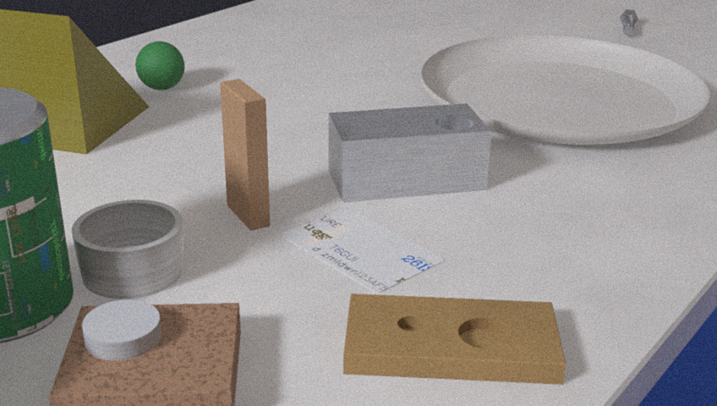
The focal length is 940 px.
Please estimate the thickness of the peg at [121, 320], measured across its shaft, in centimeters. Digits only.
3.5
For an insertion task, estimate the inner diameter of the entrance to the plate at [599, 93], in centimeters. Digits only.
22.5
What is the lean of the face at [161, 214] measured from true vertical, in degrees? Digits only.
2
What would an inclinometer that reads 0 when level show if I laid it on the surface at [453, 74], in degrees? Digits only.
25
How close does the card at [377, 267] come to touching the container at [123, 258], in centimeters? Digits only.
6.3
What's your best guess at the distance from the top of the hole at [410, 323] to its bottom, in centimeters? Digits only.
0.7
